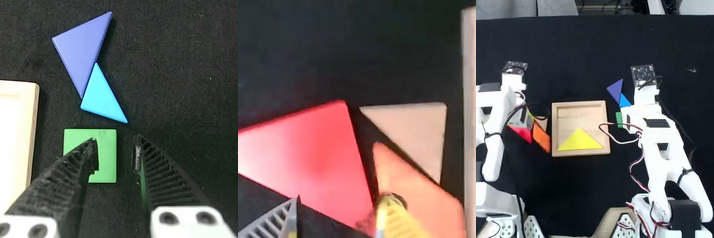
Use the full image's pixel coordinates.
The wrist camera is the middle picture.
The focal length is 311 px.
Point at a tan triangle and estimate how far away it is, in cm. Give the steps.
Location: (414, 126)
Opposite edges: (398, 146), (440, 103)
Size in the image = sqrt((440 - 398)^2 + (146 - 103)^2) = 60 px
Physical size: about 2.4 cm
Distance = focal length * physical size / size in the image = 311 * 2.4 / 60 = 12.4 cm
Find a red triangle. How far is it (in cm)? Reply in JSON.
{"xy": [296, 154], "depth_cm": 13.0}
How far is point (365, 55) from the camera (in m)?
0.126
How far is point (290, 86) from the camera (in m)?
0.131
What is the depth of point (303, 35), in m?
0.125
